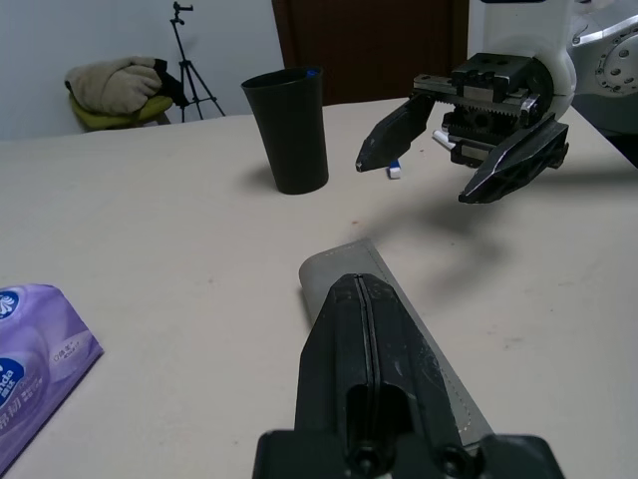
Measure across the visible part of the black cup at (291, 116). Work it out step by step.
Physical size ≈ 13.1 cm
Edges: (280, 71), (310, 190)
Size in pixels = √((310 − 280)² + (190 − 71)²) = 123 px
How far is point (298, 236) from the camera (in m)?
0.349
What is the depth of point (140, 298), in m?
0.309
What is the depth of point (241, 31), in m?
2.114
